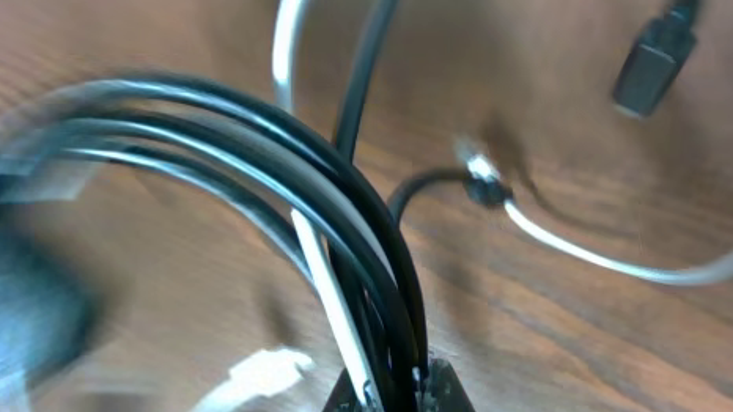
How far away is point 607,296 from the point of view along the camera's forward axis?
212 millimetres

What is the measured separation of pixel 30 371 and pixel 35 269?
1.8 centimetres

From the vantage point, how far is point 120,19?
366mm

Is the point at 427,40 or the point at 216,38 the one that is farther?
the point at 216,38

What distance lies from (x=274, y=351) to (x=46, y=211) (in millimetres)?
204

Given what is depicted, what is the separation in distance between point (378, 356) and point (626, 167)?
0.175 meters

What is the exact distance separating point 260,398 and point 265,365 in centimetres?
1.7

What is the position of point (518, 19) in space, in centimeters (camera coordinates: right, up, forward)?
(7.6, 9.3, 25.7)

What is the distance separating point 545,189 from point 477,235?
0.037 m

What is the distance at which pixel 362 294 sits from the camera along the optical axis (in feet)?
0.325

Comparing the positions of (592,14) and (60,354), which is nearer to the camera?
(60,354)

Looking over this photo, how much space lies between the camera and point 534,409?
8.34 inches

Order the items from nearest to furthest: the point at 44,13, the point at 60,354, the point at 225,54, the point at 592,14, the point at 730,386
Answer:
1. the point at 60,354
2. the point at 730,386
3. the point at 592,14
4. the point at 225,54
5. the point at 44,13

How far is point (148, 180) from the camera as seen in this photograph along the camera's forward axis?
0.323 meters

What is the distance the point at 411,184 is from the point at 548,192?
0.066 m

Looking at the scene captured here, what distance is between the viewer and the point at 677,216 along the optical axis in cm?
20.9

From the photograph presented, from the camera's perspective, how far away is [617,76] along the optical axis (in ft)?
0.761

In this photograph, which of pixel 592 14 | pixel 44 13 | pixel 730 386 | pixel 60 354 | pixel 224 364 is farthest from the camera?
pixel 44 13

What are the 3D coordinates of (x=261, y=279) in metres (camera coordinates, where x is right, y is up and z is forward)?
(-0.056, -0.040, 0.276)

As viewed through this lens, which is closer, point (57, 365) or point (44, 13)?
point (57, 365)

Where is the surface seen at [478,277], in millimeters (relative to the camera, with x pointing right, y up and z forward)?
(52, -33, 234)

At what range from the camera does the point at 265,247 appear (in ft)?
0.917

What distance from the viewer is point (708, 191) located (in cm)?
20.7
